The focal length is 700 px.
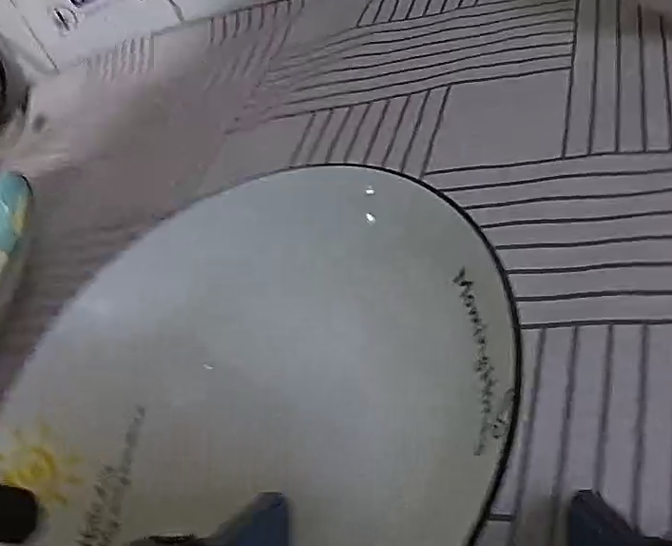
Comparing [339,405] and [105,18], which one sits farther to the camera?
[105,18]

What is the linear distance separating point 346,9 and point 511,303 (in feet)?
1.003

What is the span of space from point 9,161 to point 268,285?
0.385 m

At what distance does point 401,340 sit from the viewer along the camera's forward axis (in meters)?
0.220

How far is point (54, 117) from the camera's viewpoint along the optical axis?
551mm

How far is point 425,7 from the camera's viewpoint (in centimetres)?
38.4

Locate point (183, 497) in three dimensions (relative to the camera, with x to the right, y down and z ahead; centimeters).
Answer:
(-5.1, 7.1, 22.0)

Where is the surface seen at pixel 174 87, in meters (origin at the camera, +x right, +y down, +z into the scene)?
(-0.110, -0.125, 0.462)

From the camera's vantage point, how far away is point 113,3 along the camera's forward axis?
53.4cm

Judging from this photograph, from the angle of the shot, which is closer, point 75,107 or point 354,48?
point 354,48

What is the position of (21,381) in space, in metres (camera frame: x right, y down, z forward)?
(-0.129, 0.041, 0.267)

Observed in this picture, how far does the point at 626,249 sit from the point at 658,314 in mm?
28

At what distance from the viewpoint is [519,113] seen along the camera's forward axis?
27.9 cm

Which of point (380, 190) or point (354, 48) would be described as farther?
point (354, 48)

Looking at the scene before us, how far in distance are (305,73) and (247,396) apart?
0.708 feet

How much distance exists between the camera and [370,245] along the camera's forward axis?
23.9 centimetres

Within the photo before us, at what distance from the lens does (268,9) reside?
486 mm

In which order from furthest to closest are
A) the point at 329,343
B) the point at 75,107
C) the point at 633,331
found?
the point at 75,107 > the point at 329,343 > the point at 633,331

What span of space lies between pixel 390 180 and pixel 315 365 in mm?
65

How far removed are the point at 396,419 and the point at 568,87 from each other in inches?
6.36

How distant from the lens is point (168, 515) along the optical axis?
218mm

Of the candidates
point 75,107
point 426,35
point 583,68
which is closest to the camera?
point 583,68

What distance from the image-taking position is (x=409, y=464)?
189 millimetres
